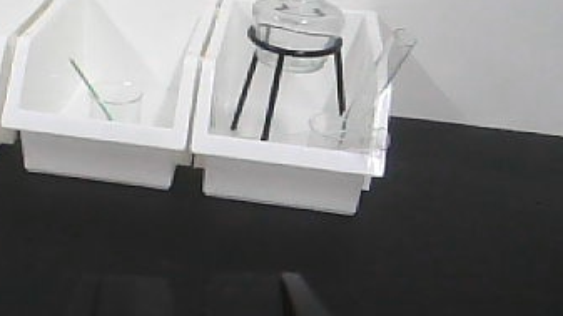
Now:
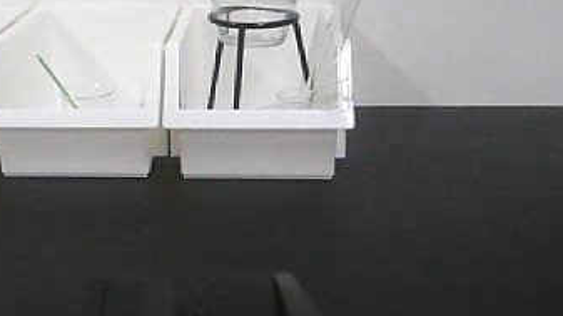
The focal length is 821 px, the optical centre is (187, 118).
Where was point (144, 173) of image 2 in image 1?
[166, 185]
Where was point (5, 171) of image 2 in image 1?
[27, 166]
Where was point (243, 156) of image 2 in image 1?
[266, 183]
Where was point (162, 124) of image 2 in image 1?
[189, 148]
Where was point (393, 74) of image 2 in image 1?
[429, 88]
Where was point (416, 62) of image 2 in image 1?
[455, 79]
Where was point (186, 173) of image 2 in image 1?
[207, 190]
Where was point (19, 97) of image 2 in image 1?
[47, 89]
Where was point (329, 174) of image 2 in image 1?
[352, 211]
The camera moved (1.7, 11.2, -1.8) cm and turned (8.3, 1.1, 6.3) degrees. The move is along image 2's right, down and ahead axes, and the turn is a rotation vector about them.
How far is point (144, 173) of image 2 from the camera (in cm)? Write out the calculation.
Same point in image 1: (166, 185)
Lens distortion: small
Without the rotation = (166, 185) rotated by (-8.3, -1.1, -6.3) degrees = (164, 310)
Shift in y = 310 - 173 = 137 px
Pixels from centre = 310 - 118 = 192 px
Depth = (focal length * move down - pixels from centre * move ahead) / shift = (821 * 11.2 - 192 * (-1.8)) / 137 = (9195.2 - (-345.6)) / 137 = 9540.8 / 137 = 69.6 cm
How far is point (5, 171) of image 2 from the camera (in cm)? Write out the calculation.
Same point in image 1: (27, 166)
Lens distortion: small
Without the rotation = (27, 166) rotated by (-8.3, -1.1, -6.3) degrees = (20, 306)
Shift in y = 306 - 171 = 135 px
Pixels from centre = 306 - 118 = 188 px
Depth = (focal length * move down - pixels from centre * move ahead) / shift = (821 * 11.2 - 188 * (-1.8)) / 135 = (9195.2 - (-338.4)) / 135 = 9533.6 / 135 = 70.6 cm
